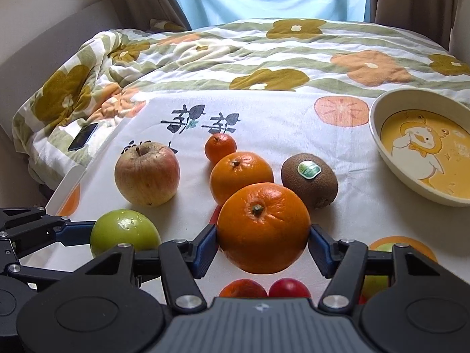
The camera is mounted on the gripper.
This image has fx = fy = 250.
Seen from the camera, in which direction would pushing the round orange at 264,221 sideways first bring it nearer to the green apple at 115,227: left or right? -> left
Sweeping your eyes across from the right edge, would the kiwi at 318,191 be seen after or before the midpoint? -> before
To centre the kiwi at 318,191 by extending the frame, which side should I extend, right or left? -> right
In a horizontally flipped copy of this image, which side of the round orange at 264,221 would the green apple at 115,227 be on, right or left? -> right
